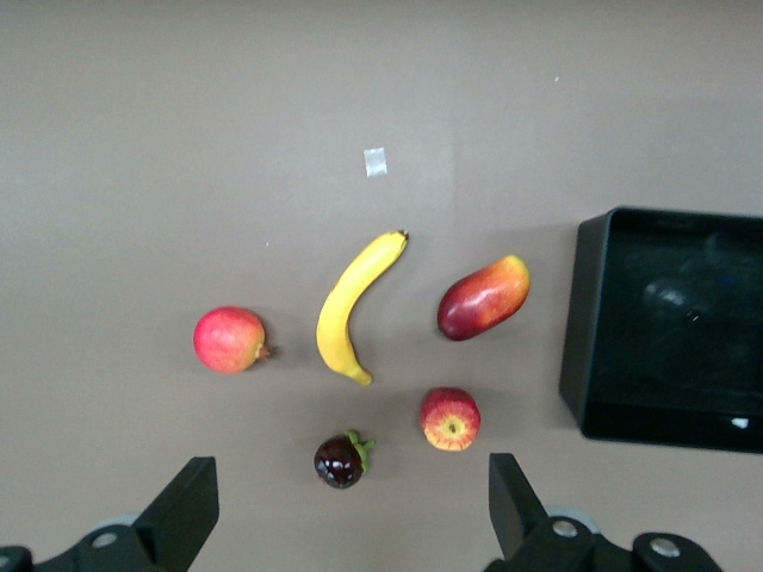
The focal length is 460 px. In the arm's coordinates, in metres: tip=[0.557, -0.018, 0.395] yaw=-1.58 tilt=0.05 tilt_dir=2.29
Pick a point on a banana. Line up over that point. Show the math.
Banana: pixel (335, 316)
Going straight down, the gripper lands at: (389, 302)
Offset right in the image ≈ -0.061 m
Offset up in the image ≈ -0.010 m
Image right, in the arm's axes = (cos(yaw), sin(yaw)) = (cos(-1.58), sin(-1.58)) = (-0.009, -1.000)
Image up, in the arm's axes = (-sin(yaw), cos(yaw)) = (1.000, -0.009)
Move = offset right × image right + offset up × image up = -0.061 × (-0.009, -1.000) + (-0.010) × (1.000, -0.009) = (-0.009, 0.061) m
Goal = tip + move = (0.557, -0.018) + (-0.009, 0.061) = (0.548, 0.043) m
Distance to move = √((-0.009)² + 0.061²) = 0.062 m
Lined up before the move (within 0.02 m)? 0.062 ≥ 0.02, so no
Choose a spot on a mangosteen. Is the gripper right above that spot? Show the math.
Mangosteen: pixel (341, 461)
Going straight down, the gripper lands at: (389, 302)
Offset right in the image ≈ -0.058 m
Offset up in the image ≈ -0.179 m
Image right, in the arm's axes = (cos(yaw), sin(yaw)) = (cos(-1.58), sin(-1.58)) = (-0.009, -1.000)
Image up, in the arm's axes = (-sin(yaw), cos(yaw)) = (1.000, -0.009)
Move = offset right × image right + offset up × image up = -0.058 × (-0.009, -1.000) + (-0.179) × (1.000, -0.009) = (-0.178, 0.060) m
Goal = tip + move = (0.557, -0.018) + (-0.178, 0.060) = (0.379, 0.042) m
Distance to move = √((-0.178)² + 0.060²) = 0.188 m
Lined up (within 0.02 m)? 0.188 ≥ 0.02, so no
